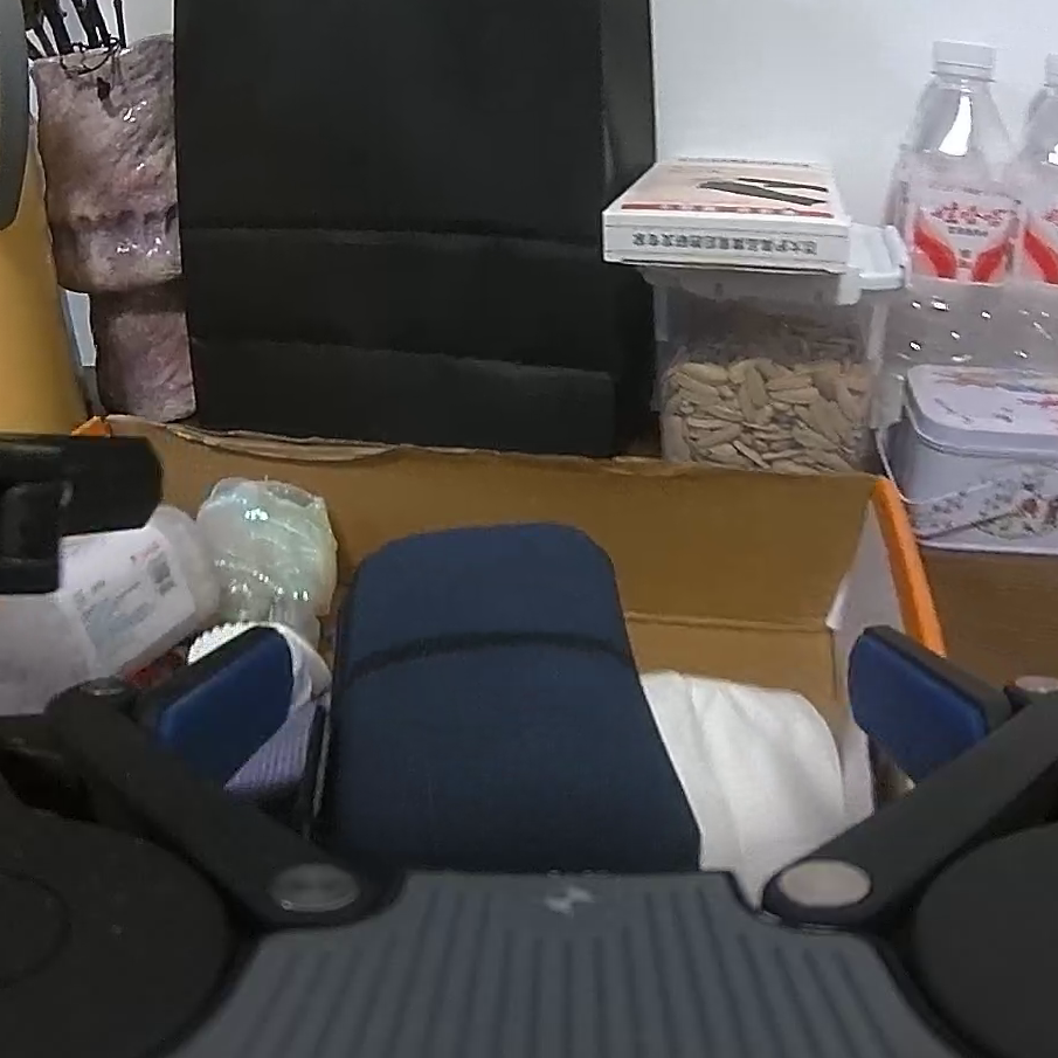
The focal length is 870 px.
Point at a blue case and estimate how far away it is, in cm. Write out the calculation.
Location: (499, 690)
Edge pixels: (332, 698), (647, 698)
Size in the image = 647 - 332 = 315 px
True size: about 6.6 cm
Depth = focal length * true size / size in the image = 870 * 6.6 / 315 = 18.2 cm
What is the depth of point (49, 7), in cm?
42.3
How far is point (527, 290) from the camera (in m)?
0.404
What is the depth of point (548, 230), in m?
0.389
